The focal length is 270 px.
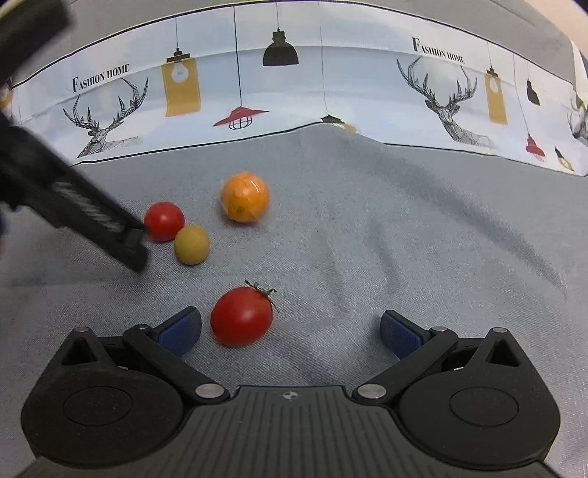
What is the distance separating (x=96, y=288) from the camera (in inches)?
6.02

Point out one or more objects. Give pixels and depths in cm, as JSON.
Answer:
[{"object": "orange", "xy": [244, 197], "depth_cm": 19.0}, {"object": "printed cloth", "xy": [294, 92], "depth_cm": 39.3}, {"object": "yellow-green fruit", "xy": [191, 245], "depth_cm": 16.7}, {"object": "grey cloth", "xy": [368, 239], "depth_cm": 19.1}, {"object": "round red tomato", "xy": [164, 221], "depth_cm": 18.0}, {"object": "green stem", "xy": [266, 292], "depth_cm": 13.8}]

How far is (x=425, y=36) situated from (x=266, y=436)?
1.852ft

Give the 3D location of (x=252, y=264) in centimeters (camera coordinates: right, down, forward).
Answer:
(-2.5, 1.2, 17.4)

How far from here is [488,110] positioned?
0.398 m

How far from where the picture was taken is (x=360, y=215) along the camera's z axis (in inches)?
8.29

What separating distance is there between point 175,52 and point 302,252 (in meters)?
0.402

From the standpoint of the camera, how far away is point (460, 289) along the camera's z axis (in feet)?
0.511

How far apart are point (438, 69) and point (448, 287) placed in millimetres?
438

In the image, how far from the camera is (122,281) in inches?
6.28

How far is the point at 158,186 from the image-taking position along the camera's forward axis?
0.243 meters

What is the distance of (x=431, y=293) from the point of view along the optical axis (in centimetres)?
15.5

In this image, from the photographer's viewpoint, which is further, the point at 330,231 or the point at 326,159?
the point at 326,159

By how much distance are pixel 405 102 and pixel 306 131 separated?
231 mm

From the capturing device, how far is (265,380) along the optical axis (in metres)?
0.118

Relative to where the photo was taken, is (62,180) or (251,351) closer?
(62,180)

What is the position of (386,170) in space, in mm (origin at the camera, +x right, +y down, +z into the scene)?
(95, -77, 260)

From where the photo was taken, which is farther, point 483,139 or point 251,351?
point 483,139
